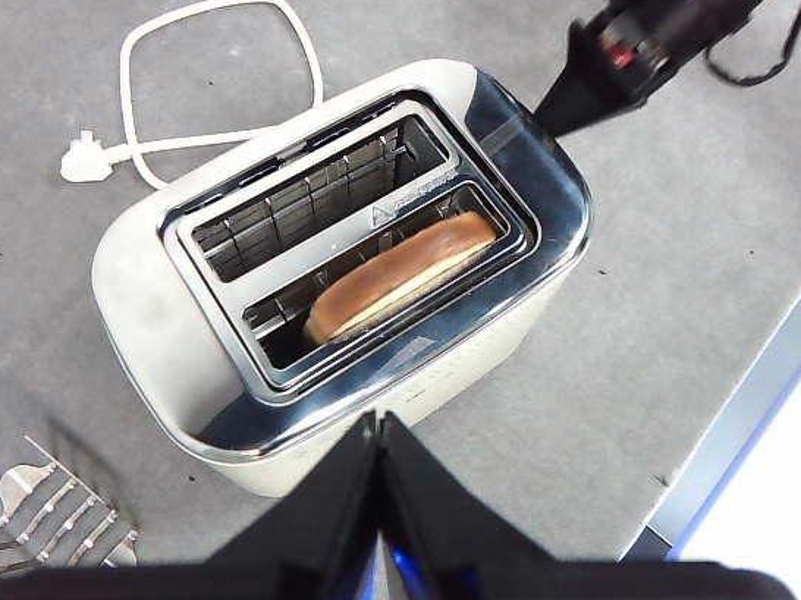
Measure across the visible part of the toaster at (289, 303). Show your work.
True size ≈ 25.1 cm
Endpoints: (137, 387), (564, 155)
Size in the image = √((564 - 137)² + (387 - 155)²) = 486 px
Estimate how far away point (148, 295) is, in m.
0.324
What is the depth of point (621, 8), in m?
0.392
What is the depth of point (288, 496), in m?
0.095
